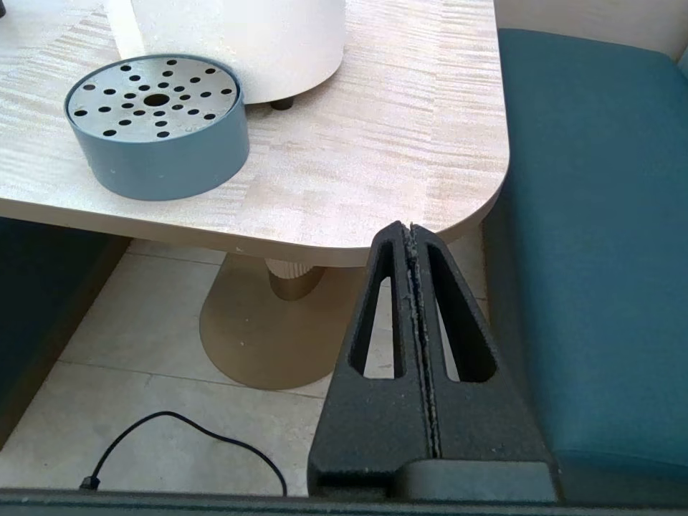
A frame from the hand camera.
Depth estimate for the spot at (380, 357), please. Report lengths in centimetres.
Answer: 108.7 centimetres
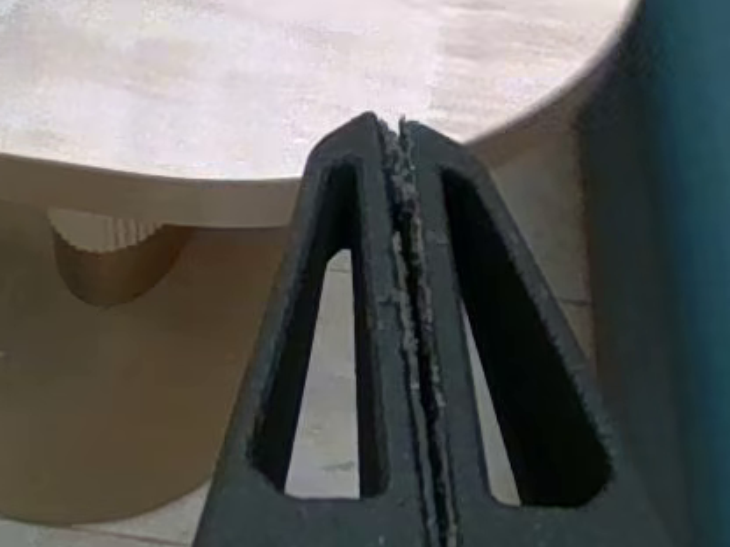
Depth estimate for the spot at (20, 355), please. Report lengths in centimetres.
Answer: 108.6 centimetres
